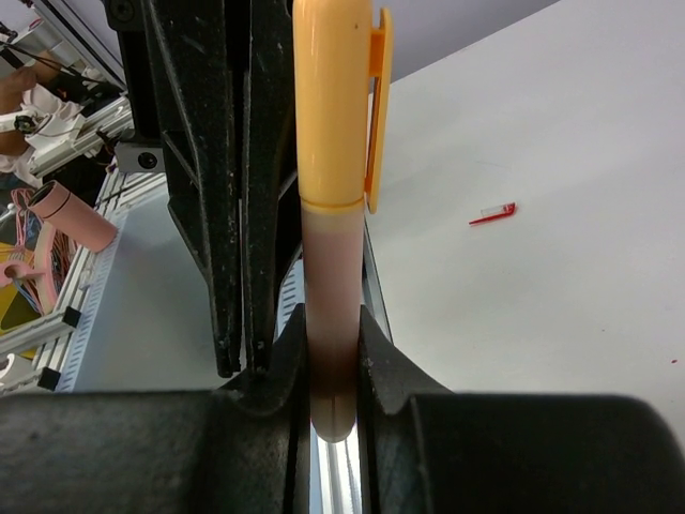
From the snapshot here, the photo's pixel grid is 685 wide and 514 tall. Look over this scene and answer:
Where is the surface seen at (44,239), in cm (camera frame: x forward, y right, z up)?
(130.5, -93.3, 5.9)

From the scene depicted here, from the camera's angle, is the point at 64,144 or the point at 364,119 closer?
the point at 364,119

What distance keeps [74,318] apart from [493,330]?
0.638m

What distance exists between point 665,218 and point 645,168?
64 mm

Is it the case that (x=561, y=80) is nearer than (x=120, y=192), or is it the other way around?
(x=561, y=80)

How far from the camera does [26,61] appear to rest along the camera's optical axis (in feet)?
2.080

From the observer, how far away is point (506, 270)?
1.336 feet

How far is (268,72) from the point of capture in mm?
91

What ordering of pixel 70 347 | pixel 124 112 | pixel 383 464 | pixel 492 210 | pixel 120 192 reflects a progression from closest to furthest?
pixel 383 464
pixel 492 210
pixel 70 347
pixel 120 192
pixel 124 112

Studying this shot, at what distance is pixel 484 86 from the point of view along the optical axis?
578 millimetres

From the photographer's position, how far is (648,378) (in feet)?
1.010

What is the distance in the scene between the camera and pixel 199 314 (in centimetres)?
56.6

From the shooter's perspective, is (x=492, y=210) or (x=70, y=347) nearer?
(x=492, y=210)

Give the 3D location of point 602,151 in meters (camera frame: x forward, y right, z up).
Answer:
(0.436, 0.275, 0.112)

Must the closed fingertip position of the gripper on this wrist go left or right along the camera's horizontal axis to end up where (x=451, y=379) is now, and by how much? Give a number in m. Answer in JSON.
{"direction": "right", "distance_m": 0.100}

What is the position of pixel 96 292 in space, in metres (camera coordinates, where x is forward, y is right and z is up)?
(0.701, -0.411, -0.059)

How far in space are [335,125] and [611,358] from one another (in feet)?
1.133

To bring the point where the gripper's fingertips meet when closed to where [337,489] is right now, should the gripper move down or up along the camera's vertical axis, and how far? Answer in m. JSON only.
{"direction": "down", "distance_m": 0.180}

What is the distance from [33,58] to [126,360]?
1.563ft

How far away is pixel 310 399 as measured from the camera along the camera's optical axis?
99 millimetres

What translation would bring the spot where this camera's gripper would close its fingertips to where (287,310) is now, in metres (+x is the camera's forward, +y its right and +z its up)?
(0.354, -0.062, -0.042)

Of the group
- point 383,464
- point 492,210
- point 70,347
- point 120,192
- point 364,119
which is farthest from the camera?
point 120,192

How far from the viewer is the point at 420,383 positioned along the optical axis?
82mm

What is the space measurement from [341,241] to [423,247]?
390 millimetres

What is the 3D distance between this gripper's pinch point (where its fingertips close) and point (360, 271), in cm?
5.5

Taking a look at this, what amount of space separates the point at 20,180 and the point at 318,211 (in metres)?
1.597

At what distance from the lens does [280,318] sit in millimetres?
499
